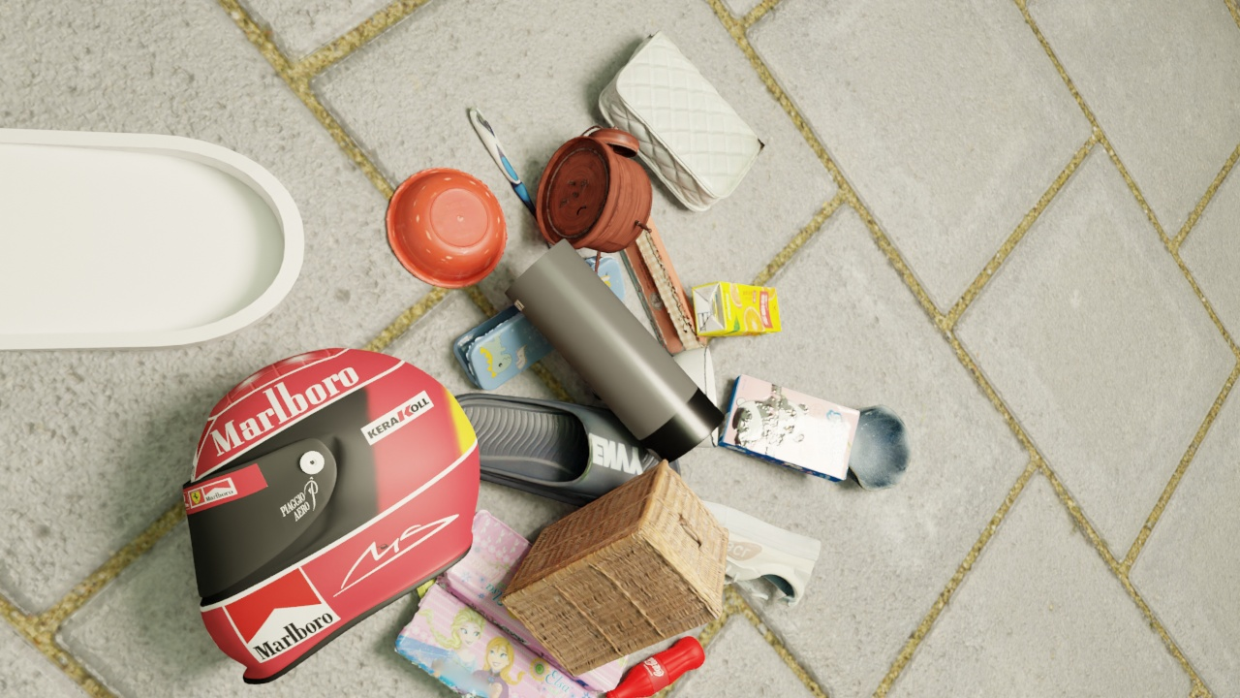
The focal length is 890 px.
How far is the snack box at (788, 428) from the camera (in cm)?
106.3
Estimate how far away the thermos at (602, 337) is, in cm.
89.9
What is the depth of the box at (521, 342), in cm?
95.5
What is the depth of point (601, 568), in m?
0.79
